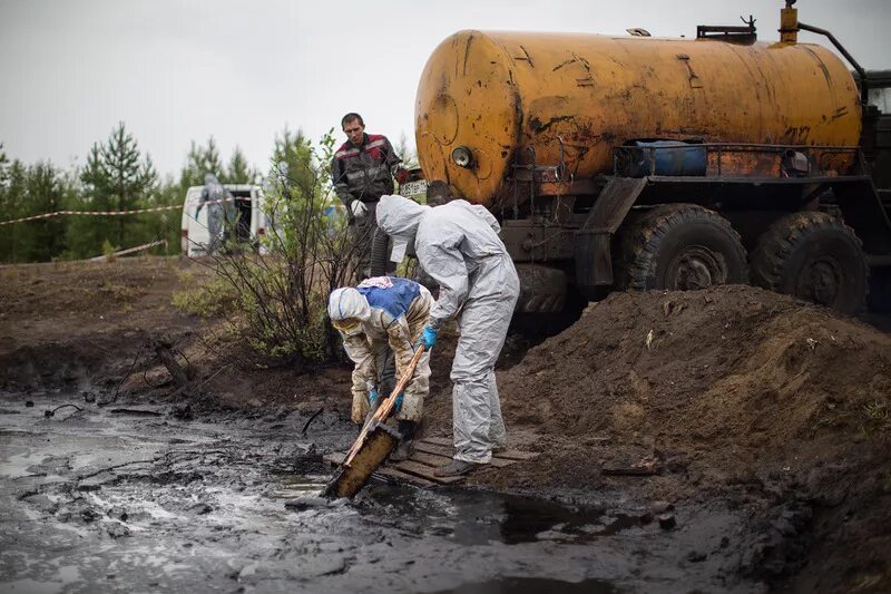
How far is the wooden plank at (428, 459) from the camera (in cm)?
787.9
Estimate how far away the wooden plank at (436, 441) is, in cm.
842.2
